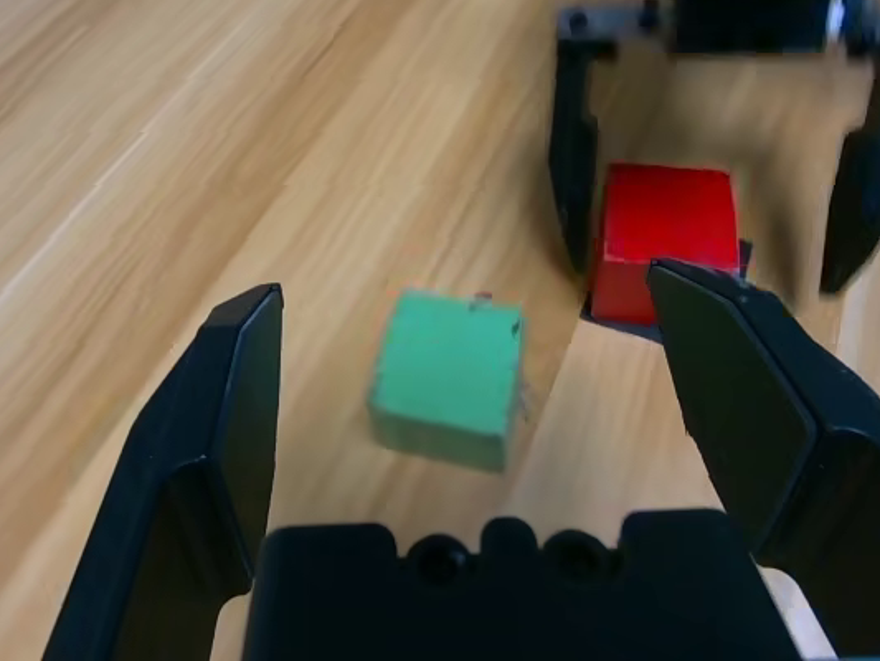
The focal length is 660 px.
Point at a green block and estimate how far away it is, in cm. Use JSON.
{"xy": [448, 379], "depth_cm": 18.9}
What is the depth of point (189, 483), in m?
0.074
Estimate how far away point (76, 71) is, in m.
0.354
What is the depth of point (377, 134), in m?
0.300
